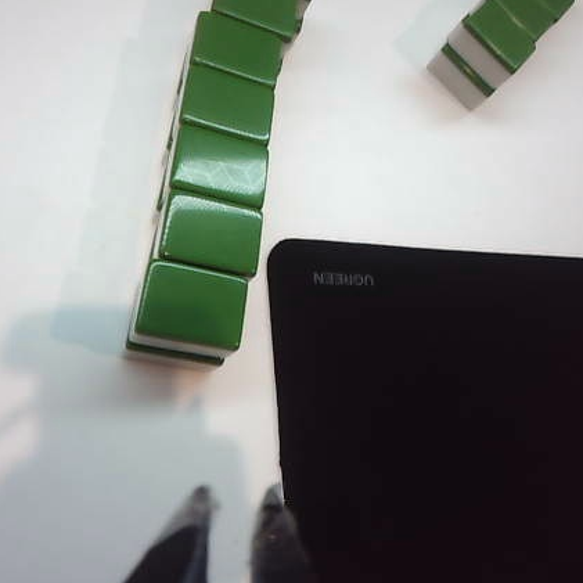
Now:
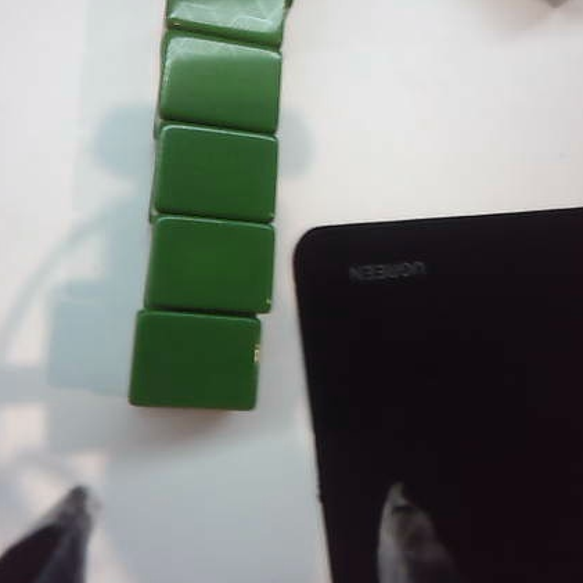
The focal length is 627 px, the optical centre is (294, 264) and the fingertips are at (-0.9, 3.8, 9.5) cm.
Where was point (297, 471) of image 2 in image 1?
[261, 438]
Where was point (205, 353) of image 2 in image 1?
[202, 299]
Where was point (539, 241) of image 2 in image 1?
[463, 273]
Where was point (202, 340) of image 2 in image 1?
[201, 289]
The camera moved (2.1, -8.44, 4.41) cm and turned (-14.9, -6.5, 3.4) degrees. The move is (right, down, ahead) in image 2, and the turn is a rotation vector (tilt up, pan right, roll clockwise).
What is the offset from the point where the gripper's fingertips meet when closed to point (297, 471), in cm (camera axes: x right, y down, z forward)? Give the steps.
In image 1: (261, 438)
Lens distortion: small
Corrected for the turn = (261, 438) rotated by (14.9, 6.5, -3.4) degrees = (338, 270)
Parallax in y = 270 − 471 = -201 px
Pixels from centre = 270 − 264 = 6 px
Depth = (focal length × move down − pixels from centre × move ahead) / parallax = (627 × (-8.44) − 6 × 4.41) / (-201) = (-5291.88 − 26.46) / (-201) = -5318.34 / (-201) = 26.5 cm
Right of the camera = (x − centre x) × depth / focal length = (297 − 294) × 26.5 / 627 = 0.1 cm
Down from the camera = (y − centre y) × depth / focal length = (471 − 264) × 26.5 / 627 = 8.7 cm
Offset = (right, down, depth) − fingertips = (0.1, 8.7, 26.5) − (-0.9, 3.8, 9.5) = (1.0, 4.9, 17.0) cm
If I closed now, would that point be between the fingertips? no
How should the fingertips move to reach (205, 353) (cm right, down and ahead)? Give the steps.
In image 1: (202, 299)
Lens distortion: small
Corrected for the turn = (202, 299) rotated by (14.9, 6.5, -3.4) degrees = (270, 138)
Parallax in y = 138 − 353 = -215 px
Pixels from centre = 138 − 264 = -126 px
Depth = (focal length × move down − pixels from centre × move ahead) / parallax = (627 × (-8.44) − (-126) × 4.41) / (-215) = (-5291.88 − (-555.66)) / (-215) = -4736.22 / (-215) = 22.0 cm
Right of the camera = (x − centre x) × depth / focal length = (205 − 294) × 22.0 / 627 = -3.1 cm
Down from the camera = (y − centre y) × depth / focal length = (353 − 264) × 22.0 / 627 = 3.1 cm
Offset = (right, down, depth) − fingertips = (-3.1, 3.1, 22.0) − (-0.9, 3.8, 9.5) = (-2.2, -0.7, 12.5) cm
If I closed now, would that point be between the fingertips? no
